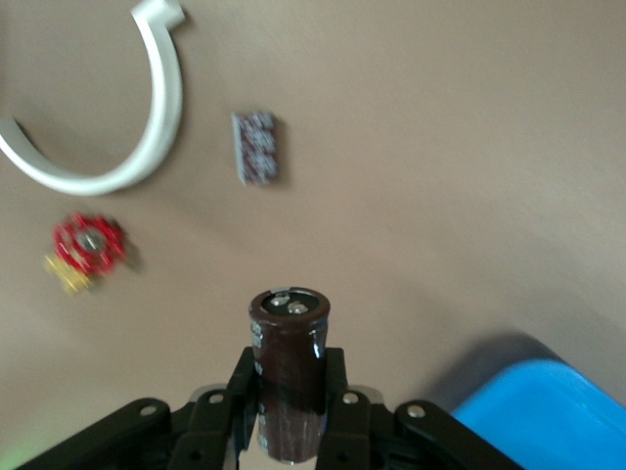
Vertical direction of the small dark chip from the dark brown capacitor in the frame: up
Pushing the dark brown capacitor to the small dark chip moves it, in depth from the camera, farther
